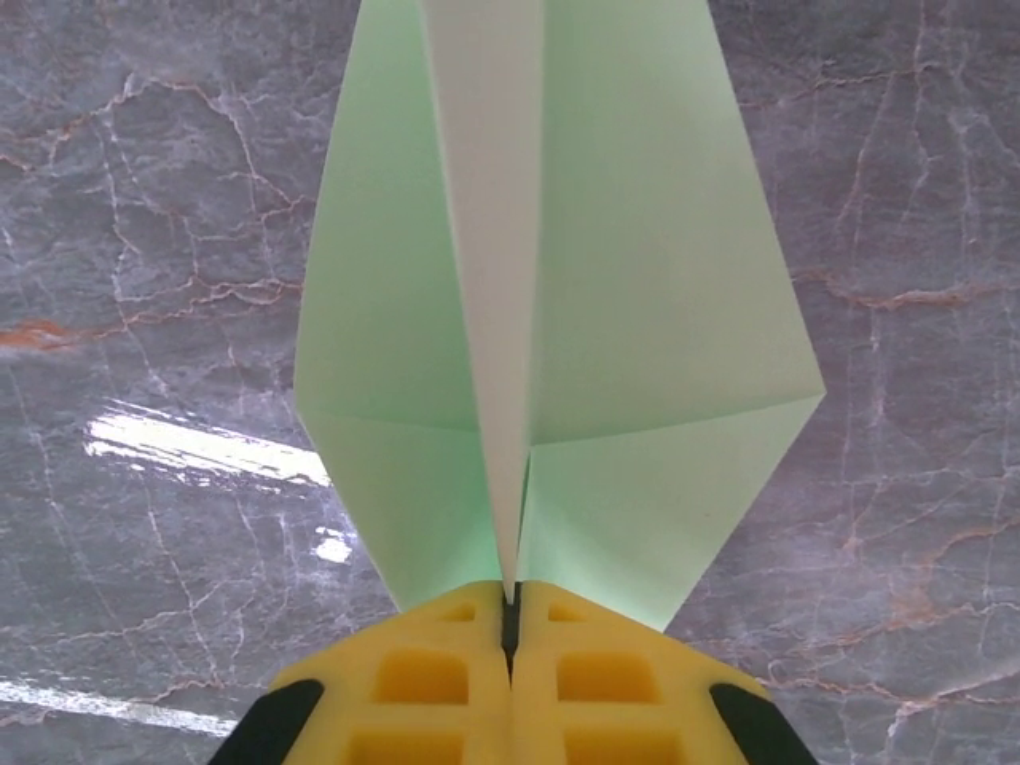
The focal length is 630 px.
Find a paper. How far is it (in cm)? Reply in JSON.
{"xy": [553, 327], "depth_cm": 9.3}
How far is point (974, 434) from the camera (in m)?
0.128
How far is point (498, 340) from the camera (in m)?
0.085
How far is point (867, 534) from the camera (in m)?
0.134
